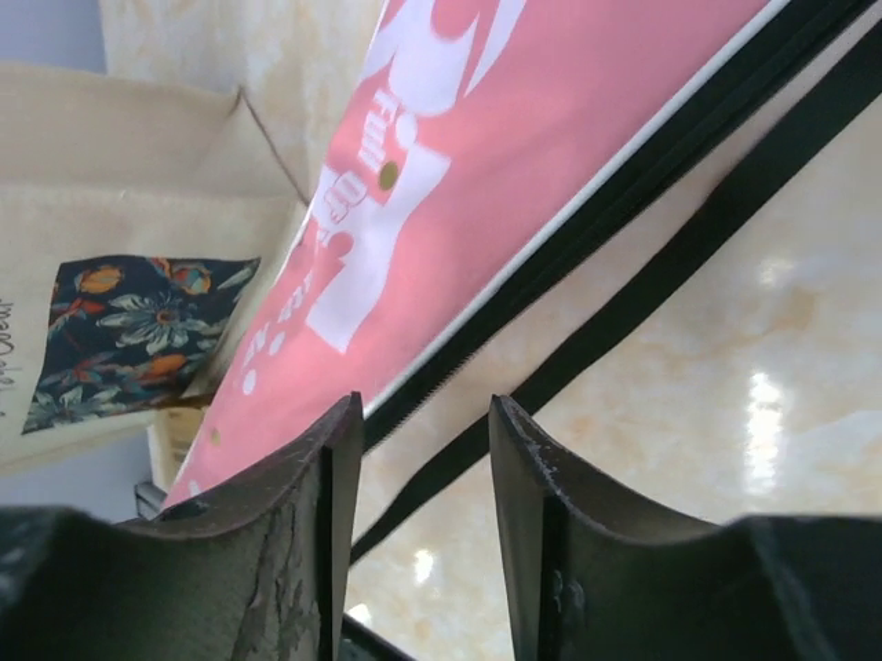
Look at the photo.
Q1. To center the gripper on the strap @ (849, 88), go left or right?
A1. Going by the photo, right.

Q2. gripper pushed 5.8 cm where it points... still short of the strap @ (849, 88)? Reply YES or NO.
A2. YES

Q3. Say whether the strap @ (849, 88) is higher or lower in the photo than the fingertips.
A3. In the photo, the strap @ (849, 88) appears higher than the fingertips.

